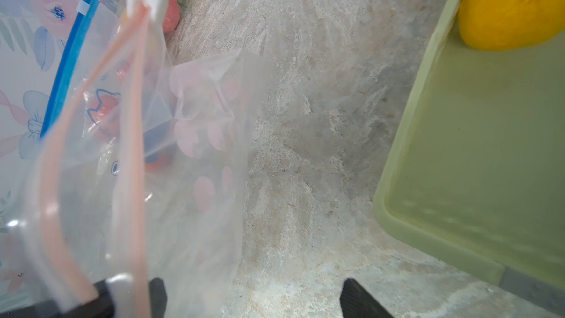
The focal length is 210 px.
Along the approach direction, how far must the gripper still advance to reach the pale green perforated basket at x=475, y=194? roughly 0.092 meters
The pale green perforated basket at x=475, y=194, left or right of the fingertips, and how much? right by 0.186 meters
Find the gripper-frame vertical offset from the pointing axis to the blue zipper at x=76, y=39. up by 0.103 meters
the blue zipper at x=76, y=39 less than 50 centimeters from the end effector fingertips yes
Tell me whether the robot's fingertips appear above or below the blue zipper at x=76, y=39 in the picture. below
